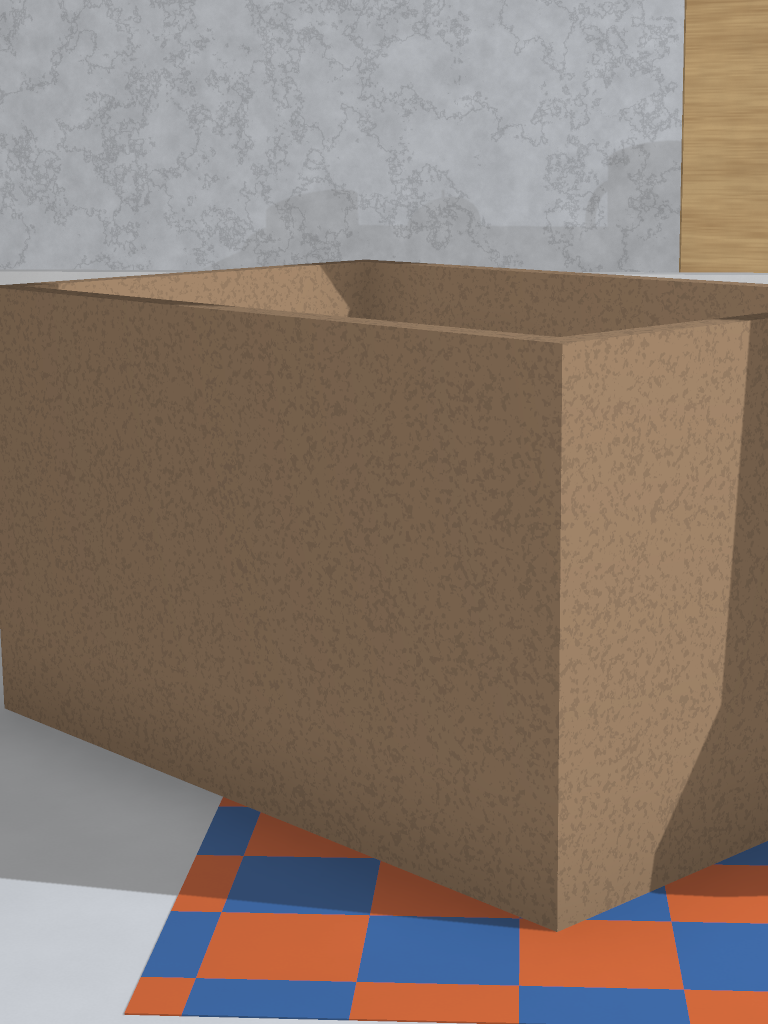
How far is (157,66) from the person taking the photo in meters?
4.028

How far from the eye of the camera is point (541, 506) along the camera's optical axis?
1.696 ft

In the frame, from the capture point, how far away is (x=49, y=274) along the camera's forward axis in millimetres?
1262

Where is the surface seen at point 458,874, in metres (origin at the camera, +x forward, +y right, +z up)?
(0.564, 0.023, -0.110)

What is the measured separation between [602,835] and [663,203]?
328.8cm

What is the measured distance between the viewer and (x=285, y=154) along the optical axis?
3.967 m

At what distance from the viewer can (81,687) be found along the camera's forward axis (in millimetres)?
708

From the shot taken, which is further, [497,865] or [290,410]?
[290,410]

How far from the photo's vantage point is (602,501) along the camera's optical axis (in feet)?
1.717

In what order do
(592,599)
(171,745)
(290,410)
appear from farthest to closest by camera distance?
1. (171,745)
2. (290,410)
3. (592,599)

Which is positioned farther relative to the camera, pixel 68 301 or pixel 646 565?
pixel 68 301

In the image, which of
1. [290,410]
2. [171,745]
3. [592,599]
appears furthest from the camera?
[171,745]

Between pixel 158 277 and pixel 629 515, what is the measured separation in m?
0.297

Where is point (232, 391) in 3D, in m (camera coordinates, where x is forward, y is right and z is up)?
(0.613, -0.050, 0.040)

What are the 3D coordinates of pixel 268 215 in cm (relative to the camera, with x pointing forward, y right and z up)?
(400.7, -24.9, 63.8)

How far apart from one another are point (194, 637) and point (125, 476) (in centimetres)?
6.5

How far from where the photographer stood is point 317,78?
391.1 centimetres

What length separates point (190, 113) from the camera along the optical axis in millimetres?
4023

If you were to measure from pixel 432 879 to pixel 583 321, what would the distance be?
26.4 centimetres

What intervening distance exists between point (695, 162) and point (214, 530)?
149.8 cm

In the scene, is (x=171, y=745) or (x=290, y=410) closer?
(x=290, y=410)

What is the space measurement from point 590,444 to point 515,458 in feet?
0.070

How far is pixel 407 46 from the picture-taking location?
3.832 meters
